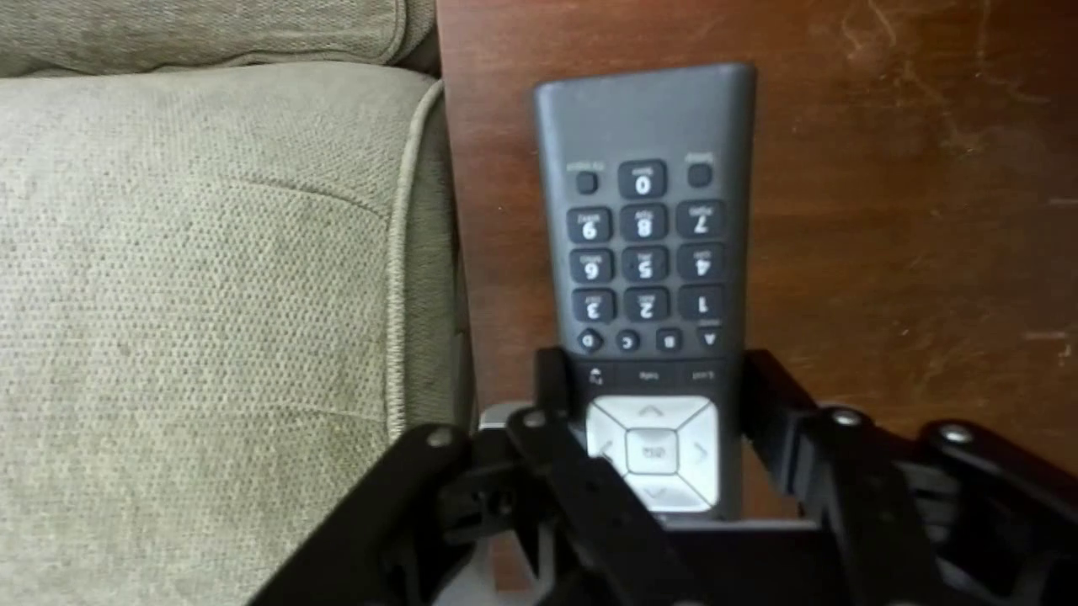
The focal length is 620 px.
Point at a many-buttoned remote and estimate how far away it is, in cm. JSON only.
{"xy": [645, 133], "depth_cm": 13.6}
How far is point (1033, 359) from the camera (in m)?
0.427
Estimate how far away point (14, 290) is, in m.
0.246
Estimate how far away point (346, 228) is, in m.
0.287
